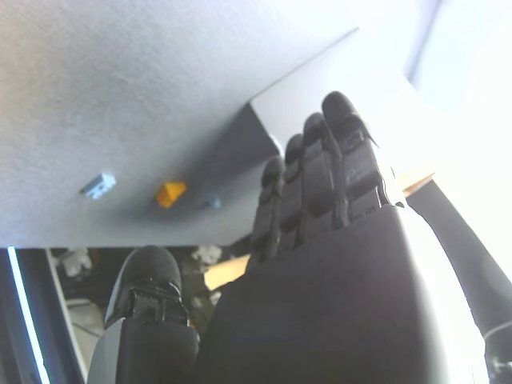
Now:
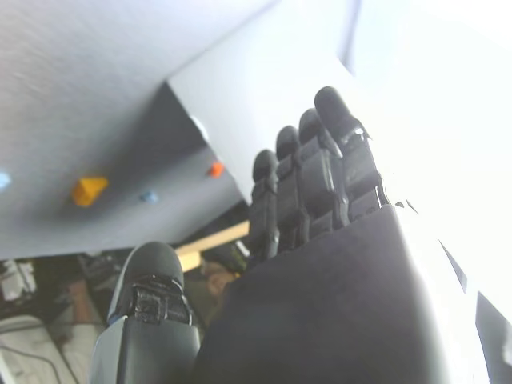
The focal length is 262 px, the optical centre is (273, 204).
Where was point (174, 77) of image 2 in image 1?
[256, 98]
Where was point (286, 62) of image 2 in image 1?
[361, 86]
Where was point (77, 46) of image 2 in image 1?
[187, 74]
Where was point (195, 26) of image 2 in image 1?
[281, 55]
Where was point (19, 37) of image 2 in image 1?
[147, 68]
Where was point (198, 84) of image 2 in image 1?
[278, 105]
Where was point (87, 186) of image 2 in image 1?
[170, 189]
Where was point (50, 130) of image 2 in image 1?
[153, 142]
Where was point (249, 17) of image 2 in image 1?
[327, 44]
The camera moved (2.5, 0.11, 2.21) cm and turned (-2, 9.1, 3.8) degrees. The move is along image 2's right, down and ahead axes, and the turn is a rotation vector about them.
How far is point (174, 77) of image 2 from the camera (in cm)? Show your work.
Match in image 1: (256, 98)
Lens distortion: small
With the camera's turn undone = (256, 98) rotated by (2, -9.1, -3.8) degrees = (205, 87)
Shift in x = 205 - 174 = 31 px
Pixels from centre = 205 - 273 = -68 px
Depth = (focal length · move right - pixels from centre · move ahead) / shift = (262 · 2.5 - (-68) · 2.21) / 31 = (655 - (-150.28)) / 31 = 805.28 / 31 = 26.0 cm
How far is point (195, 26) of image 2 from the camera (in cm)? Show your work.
Match in image 1: (281, 55)
Lens distortion: small
With the camera's turn undone = (281, 55) rotated by (2, -9.1, -3.8) degrees = (228, 42)
Shift in x = 228 - 195 = 33 px
Pixels from centre = 228 - 273 = -45 px
Depth = (focal length · move right - pixels from centre · move ahead) / shift = (262 · 2.5 - (-45) · 2.21) / 33 = (655 - (-99.45)) / 33 = 754.45 / 33 = 22.9 cm
